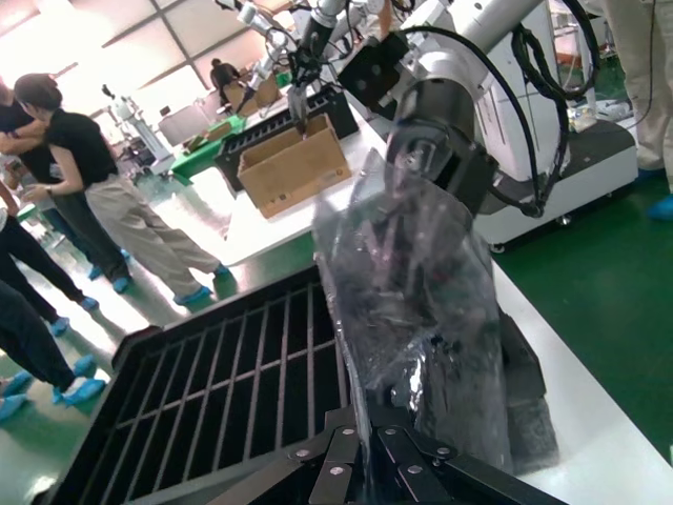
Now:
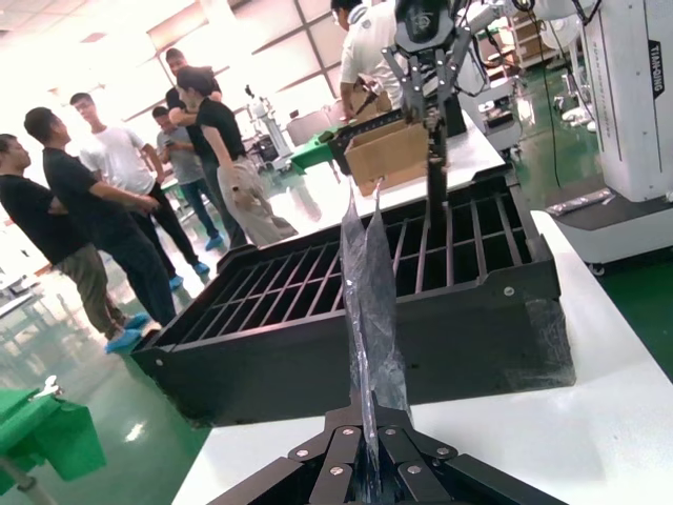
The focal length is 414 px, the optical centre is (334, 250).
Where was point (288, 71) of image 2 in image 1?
[149, 64]
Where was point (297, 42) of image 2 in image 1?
[153, 31]
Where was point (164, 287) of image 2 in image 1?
[46, 342]
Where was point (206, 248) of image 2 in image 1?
[90, 278]
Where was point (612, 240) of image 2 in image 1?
[508, 220]
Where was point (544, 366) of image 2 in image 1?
[530, 455]
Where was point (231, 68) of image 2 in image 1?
[80, 65]
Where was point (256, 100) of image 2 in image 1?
[117, 101]
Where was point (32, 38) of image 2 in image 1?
out of view
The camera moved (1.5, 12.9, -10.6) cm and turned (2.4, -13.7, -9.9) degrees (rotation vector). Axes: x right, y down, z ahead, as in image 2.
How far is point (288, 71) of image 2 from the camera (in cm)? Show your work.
Match in image 1: (149, 64)
Lens distortion: small
Without the rotation = (149, 64) rotated by (-2.4, 13.7, 9.9) degrees = (289, 77)
Disparity in y = 77 − 71 = 6 px, too small to triangulate
Depth by eye ≈ 710.3 cm
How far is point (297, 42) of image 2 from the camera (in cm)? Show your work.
Match in image 1: (153, 31)
Lens distortion: small
Without the rotation = (153, 31) rotated by (-2.4, 13.7, 9.9) degrees = (298, 48)
Disparity in y = 48 − 42 = 6 px, too small to triangulate
Depth by eye ≈ 691.8 cm
